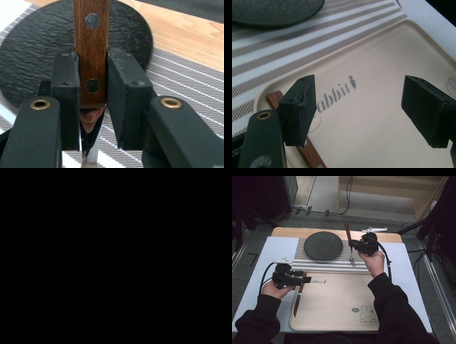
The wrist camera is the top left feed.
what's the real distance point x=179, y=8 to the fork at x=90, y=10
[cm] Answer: 139.4 cm
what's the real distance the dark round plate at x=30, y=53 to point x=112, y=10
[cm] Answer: 13.3 cm
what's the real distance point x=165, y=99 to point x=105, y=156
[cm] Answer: 18.2 cm
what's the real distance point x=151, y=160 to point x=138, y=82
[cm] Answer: 2.5 cm
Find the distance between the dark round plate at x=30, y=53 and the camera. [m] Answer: 0.316 m
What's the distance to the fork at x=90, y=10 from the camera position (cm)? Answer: 8.4 cm
